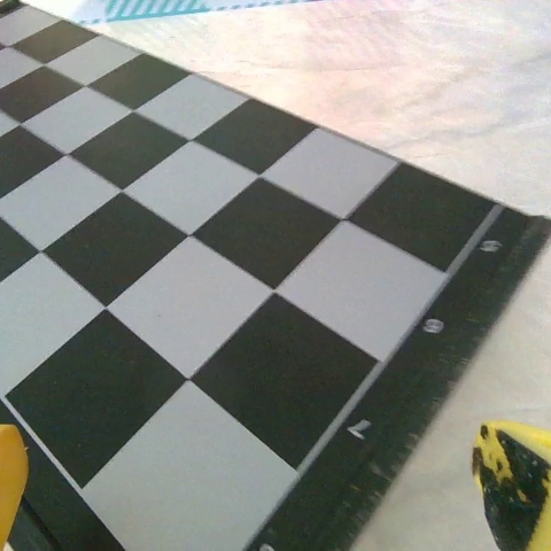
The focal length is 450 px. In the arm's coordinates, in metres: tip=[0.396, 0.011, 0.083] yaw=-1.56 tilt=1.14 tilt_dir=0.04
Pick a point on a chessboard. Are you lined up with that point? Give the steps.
Chessboard: pixel (165, 230)
Spot straight below the gripper: (254, 482)
Gap right in the image ≈ -0.031 m
Gap up in the image ≈ 0.088 m
Image right, in the arm's axes = (cos(yaw), sin(yaw)) = (cos(-1.56), sin(-1.56)) = (0.011, -1.000)
Image up, in the arm's axes = (-sin(yaw), cos(yaw)) = (1.000, 0.011)
Move = gap right × image right + gap up × image up = -0.031 × (0.011, -1.000) + 0.088 × (1.000, 0.011) = (0.088, 0.032) m
Goal = tip + move = (0.396, 0.011) + (0.088, 0.032) = (0.484, 0.043) m
Length of the move = √(0.088² + 0.032²) = 0.094 m
Lined up (within 0.02 m)? 0.094 ≥ 0.02, so no
